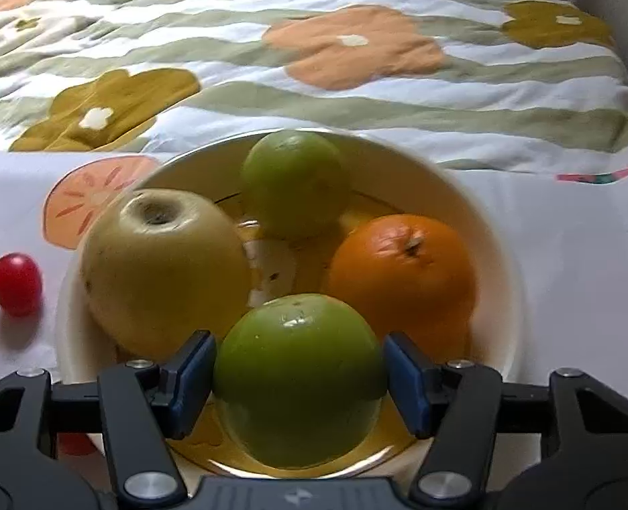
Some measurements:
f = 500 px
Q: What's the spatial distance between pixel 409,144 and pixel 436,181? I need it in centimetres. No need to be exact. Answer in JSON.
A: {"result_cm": 36}
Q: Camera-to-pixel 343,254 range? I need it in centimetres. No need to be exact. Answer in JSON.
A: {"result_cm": 20}
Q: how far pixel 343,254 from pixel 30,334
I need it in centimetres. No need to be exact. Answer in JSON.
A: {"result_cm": 17}
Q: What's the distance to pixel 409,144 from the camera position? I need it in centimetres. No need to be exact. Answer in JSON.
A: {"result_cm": 58}
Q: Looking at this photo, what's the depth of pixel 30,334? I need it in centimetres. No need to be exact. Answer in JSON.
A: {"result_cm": 23}
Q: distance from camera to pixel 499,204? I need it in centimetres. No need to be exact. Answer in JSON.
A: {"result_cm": 28}
